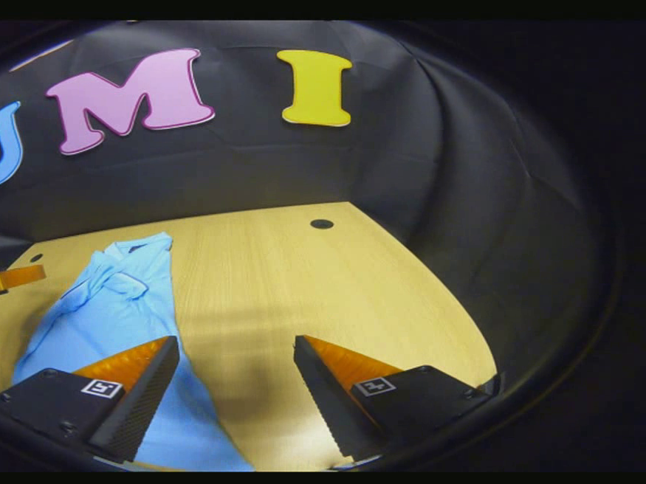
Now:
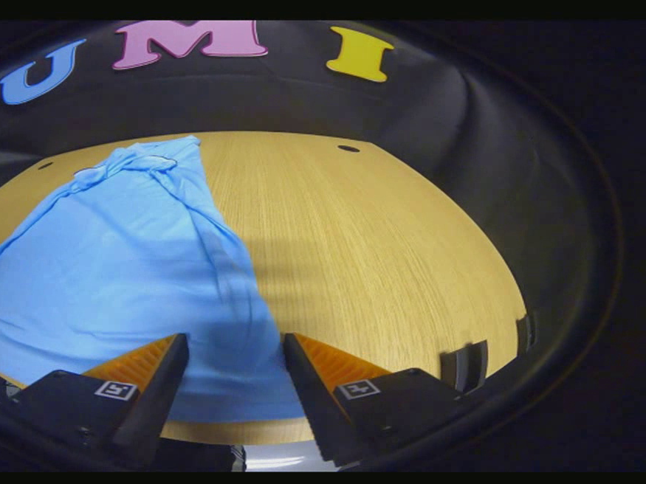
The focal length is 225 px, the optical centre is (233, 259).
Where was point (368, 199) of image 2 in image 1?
[334, 307]
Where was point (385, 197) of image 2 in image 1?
[357, 294]
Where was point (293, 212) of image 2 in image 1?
[250, 349]
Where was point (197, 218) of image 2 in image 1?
hidden
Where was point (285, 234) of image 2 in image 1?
[240, 376]
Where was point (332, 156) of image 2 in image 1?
[303, 243]
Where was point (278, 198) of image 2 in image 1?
[238, 332]
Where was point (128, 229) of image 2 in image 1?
hidden
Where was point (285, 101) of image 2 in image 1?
[250, 175]
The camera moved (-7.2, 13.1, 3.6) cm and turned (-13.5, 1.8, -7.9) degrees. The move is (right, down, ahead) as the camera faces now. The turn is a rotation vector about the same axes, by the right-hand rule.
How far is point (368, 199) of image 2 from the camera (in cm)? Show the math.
In image 1: (334, 307)
Lens distortion: too large to triangulate
Depth by eye ≈ 28.0 cm
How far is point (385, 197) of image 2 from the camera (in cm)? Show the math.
In image 1: (357, 294)
Lens distortion: too large to triangulate
Depth by eye ≈ 28.8 cm
